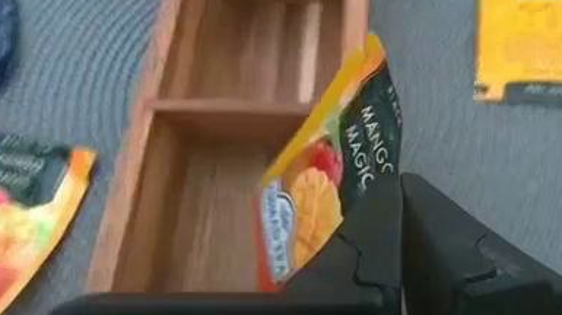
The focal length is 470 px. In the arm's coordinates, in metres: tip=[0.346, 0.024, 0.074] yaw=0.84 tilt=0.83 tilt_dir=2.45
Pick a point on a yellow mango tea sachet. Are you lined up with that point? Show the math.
Yellow mango tea sachet: pixel (327, 164)
Spot straight below the gripper: (387, 258)
Offset right in the picture ≈ -0.018 m
Offset up in the picture ≈ 0.012 m
Picture right, in the arm's axes = (cos(yaw), sin(yaw)) = (cos(0.84), sin(0.84)) = (0.667, 0.745)
Picture up, in the arm's axes = (-sin(yaw), cos(yaw)) = (-0.745, 0.667)
Move = offset right × picture right + offset up × picture up = -0.018 × (0.667, 0.745) + 0.012 × (-0.745, 0.667) = (-0.021, -0.005) m
New position = tip + move = (0.346, 0.024) + (-0.021, -0.005) = (0.325, 0.019) m
Distance to move = √((-0.021)² + (-0.005)²) = 0.022 m
Lined up (within 0.02 m)? 0.022 ≥ 0.02, so no
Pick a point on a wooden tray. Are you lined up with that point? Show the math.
Wooden tray: pixel (174, 88)
Spot straight below the gripper: (387, 258)
Offset right in the picture ≈ -0.079 m
Offset up in the picture ≈ 0.055 m
Picture right, in the arm's axes = (cos(yaw), sin(yaw)) = (cos(0.84), sin(0.84)) = (0.667, 0.745)
Picture up, in the arm's axes = (-sin(yaw), cos(yaw)) = (-0.745, 0.667)
Move = offset right × picture right + offset up × picture up = -0.079 × (0.667, 0.745) + 0.055 × (-0.745, 0.667) = (-0.094, -0.022) m
New position = tip + move = (0.346, 0.024) + (-0.094, -0.022) = (0.252, 0.002) m
Distance to move = √((-0.094)² + (-0.022)²) = 0.097 m
Lined up (within 0.02 m)? 0.097 ≥ 0.02, so no
